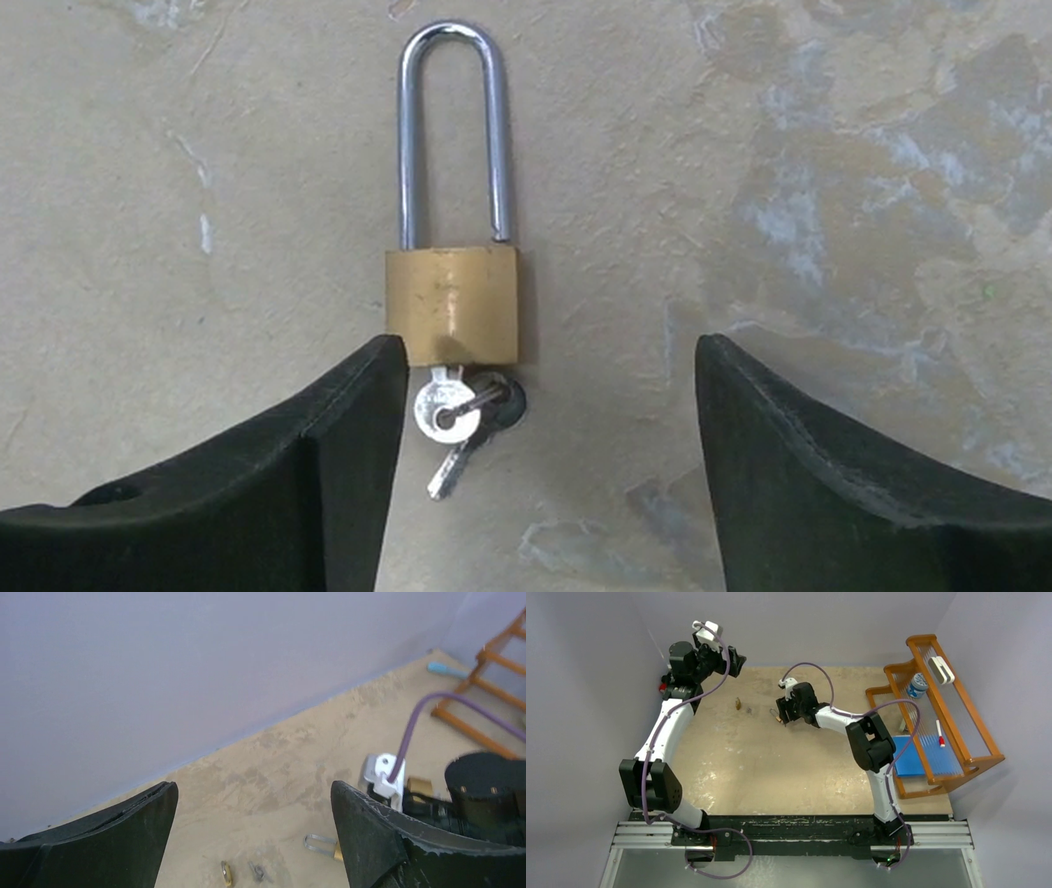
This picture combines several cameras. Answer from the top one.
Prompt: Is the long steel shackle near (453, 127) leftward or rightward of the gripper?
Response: left

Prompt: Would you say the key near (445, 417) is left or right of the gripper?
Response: left

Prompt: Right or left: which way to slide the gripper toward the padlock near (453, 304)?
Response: left

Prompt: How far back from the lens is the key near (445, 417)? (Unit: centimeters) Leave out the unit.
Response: 17.2

